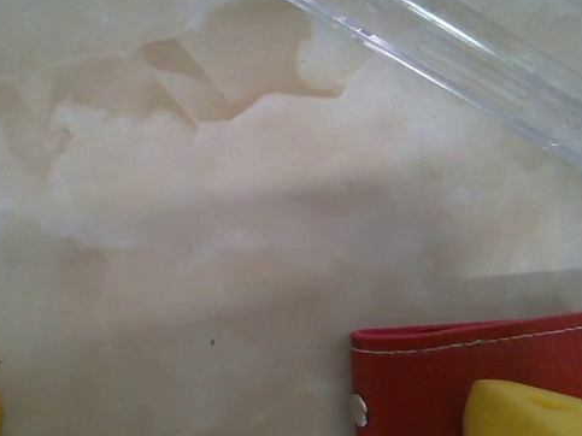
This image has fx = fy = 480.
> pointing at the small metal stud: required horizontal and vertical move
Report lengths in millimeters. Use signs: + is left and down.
[-28, 7]
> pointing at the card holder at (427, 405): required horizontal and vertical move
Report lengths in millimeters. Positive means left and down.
[-41, 3]
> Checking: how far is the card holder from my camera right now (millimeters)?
97
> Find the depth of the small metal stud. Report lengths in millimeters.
101
